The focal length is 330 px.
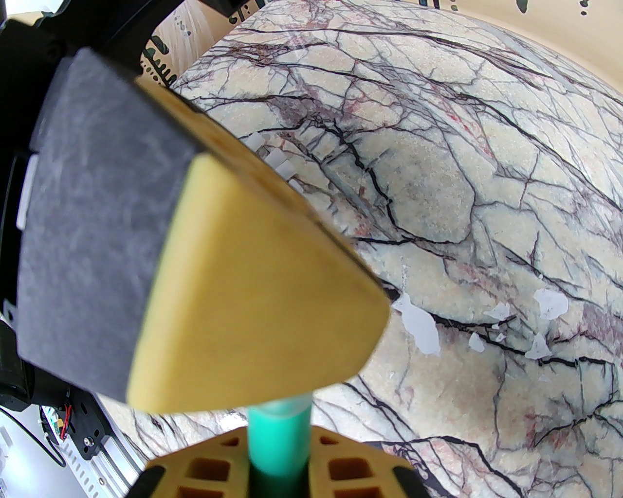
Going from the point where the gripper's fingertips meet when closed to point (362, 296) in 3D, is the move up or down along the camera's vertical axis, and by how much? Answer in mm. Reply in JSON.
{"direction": "up", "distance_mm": 42}

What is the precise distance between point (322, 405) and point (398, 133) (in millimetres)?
247

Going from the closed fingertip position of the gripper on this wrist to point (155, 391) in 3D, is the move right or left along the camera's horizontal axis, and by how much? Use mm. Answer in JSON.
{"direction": "left", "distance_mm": 18}

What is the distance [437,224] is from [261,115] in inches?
9.17

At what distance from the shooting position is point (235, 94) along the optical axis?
0.395 metres

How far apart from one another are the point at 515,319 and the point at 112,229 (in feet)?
0.827

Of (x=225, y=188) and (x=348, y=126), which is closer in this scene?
(x=225, y=188)

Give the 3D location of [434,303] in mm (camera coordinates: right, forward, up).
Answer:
(113, 218, -38)

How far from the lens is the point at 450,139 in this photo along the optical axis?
0.855ft

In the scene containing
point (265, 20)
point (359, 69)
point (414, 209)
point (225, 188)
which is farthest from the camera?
point (265, 20)

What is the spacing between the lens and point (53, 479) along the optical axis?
0.886ft

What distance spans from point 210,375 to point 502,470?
0.807 feet

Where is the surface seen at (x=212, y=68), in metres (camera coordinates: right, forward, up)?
(-0.106, 0.448, 0.289)

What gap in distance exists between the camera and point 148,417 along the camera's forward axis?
10.35 inches

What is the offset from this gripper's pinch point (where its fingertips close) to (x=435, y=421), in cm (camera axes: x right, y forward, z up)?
(10.6, 9.5, -6.9)

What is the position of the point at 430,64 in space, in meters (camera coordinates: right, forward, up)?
(0.177, 0.303, 0.220)

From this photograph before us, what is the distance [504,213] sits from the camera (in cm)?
21.9

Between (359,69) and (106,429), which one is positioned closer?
(106,429)

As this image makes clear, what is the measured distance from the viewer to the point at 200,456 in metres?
0.066

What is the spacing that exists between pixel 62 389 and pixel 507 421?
0.433m

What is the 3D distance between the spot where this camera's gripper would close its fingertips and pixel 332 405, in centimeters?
14.5

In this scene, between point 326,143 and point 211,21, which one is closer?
point 326,143

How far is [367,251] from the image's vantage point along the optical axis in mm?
252

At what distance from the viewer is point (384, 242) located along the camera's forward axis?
0.249 meters

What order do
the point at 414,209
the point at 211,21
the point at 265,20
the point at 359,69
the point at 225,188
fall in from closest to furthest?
the point at 225,188 < the point at 414,209 < the point at 359,69 < the point at 265,20 < the point at 211,21

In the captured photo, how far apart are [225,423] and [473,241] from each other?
0.807 ft

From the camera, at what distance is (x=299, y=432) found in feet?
0.207
